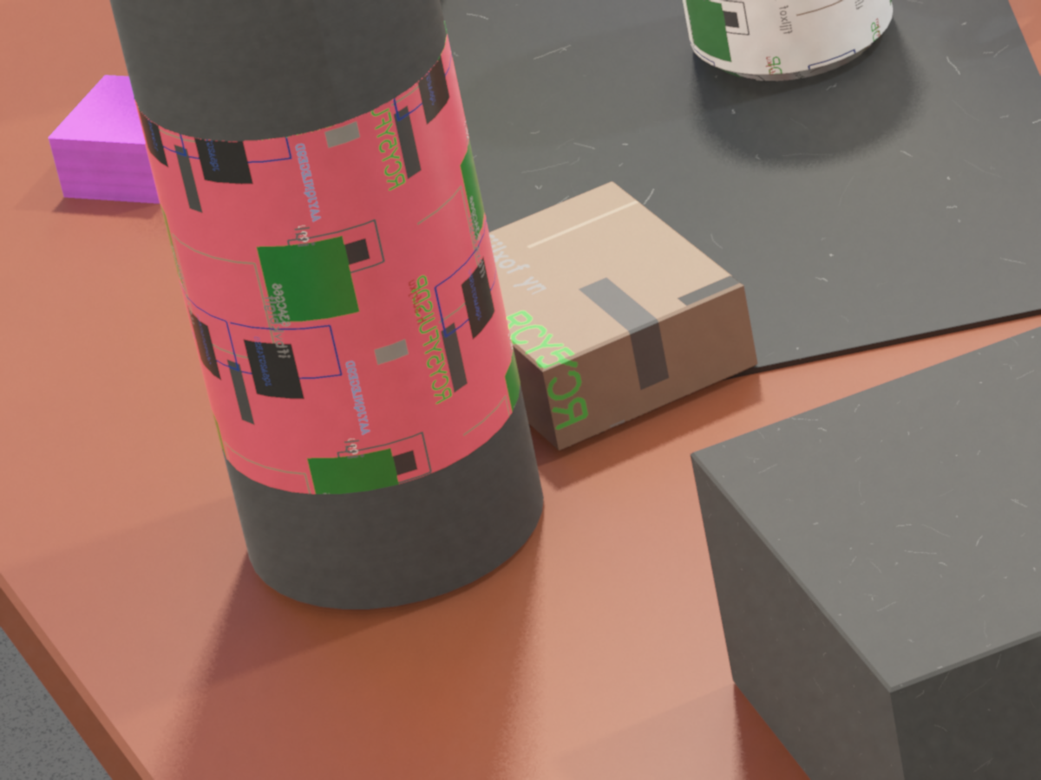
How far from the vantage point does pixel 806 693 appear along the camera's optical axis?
1241 mm

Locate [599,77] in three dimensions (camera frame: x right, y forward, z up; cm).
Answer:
(2.7, 161.1, 10.5)

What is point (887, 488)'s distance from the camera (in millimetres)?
1239

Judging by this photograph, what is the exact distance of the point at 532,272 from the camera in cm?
145.2

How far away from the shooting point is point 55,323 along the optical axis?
1.540m

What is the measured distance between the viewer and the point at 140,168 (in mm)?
1590

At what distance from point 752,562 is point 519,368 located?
7.57 inches

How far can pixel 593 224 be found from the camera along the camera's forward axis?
1469 mm

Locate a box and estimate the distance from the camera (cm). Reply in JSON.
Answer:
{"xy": [613, 314], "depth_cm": 142.3}

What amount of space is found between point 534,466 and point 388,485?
0.061 m

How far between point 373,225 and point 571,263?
0.158 metres

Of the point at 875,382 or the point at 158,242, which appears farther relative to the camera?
the point at 158,242

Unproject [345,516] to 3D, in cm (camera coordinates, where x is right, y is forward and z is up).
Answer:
(-4.9, 135.1, -3.5)

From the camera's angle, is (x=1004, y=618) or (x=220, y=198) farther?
(x=220, y=198)

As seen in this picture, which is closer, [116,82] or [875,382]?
[875,382]

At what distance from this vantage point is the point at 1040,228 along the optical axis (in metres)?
1.479

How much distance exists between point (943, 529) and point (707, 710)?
11.3 centimetres

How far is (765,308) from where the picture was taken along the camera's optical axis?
1.468 m
